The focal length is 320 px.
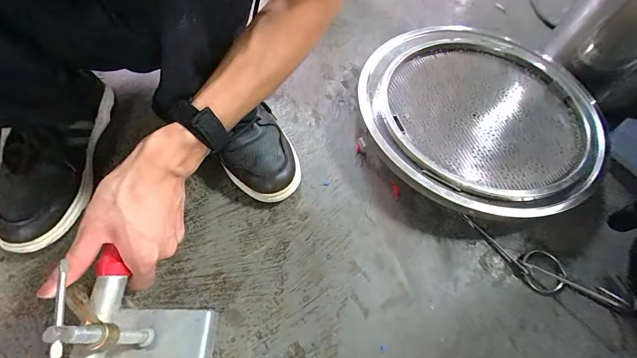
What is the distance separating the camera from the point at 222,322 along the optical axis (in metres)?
0.374

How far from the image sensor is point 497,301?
16.03 inches

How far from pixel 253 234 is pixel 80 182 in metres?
0.238

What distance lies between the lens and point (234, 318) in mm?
376

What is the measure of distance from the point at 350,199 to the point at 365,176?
0.047 m

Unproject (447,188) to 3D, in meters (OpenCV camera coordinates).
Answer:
(0.170, 0.013, 0.415)

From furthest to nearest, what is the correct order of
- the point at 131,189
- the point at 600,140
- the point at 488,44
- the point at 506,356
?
1. the point at 488,44
2. the point at 600,140
3. the point at 506,356
4. the point at 131,189

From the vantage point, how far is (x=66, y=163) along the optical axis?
0.399 metres

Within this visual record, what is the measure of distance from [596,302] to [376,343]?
0.979 feet

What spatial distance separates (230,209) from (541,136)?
1.636ft

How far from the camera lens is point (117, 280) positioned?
0.959ft

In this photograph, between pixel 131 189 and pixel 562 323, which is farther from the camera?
pixel 562 323

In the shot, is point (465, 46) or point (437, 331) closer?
point (437, 331)

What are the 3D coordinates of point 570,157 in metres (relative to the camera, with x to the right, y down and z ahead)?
(0.369, -0.031, 0.462)

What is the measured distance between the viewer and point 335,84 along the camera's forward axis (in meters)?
0.580

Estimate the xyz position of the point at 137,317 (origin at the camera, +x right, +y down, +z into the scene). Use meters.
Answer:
(-0.192, 0.147, 0.336)

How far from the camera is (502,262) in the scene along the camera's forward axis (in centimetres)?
43.2

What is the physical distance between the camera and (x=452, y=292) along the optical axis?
410 millimetres

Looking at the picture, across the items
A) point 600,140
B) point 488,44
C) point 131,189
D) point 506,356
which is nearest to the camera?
point 131,189

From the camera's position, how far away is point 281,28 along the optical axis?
12.17 inches

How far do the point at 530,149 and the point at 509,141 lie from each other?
0.032 meters

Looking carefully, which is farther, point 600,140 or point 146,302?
point 600,140

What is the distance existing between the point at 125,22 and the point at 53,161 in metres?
0.198
